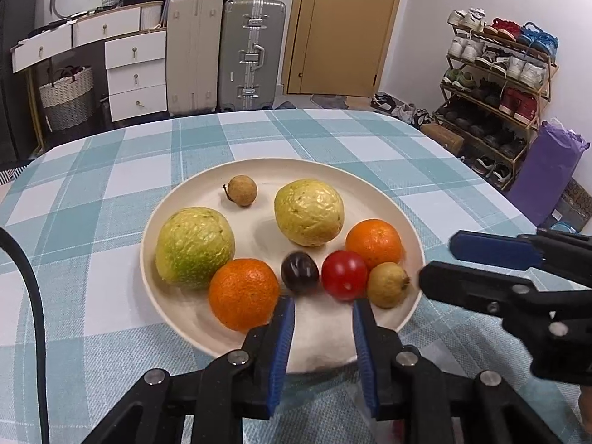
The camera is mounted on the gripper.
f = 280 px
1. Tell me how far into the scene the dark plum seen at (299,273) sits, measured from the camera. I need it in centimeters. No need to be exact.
16 cm
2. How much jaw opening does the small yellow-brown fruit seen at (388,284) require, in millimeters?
25 mm
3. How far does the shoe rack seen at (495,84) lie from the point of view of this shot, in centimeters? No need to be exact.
124 cm
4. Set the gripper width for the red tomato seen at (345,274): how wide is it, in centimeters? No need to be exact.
3 cm
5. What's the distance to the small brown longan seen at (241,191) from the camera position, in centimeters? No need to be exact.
22 cm
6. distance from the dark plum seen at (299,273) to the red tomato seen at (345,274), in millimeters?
27 mm
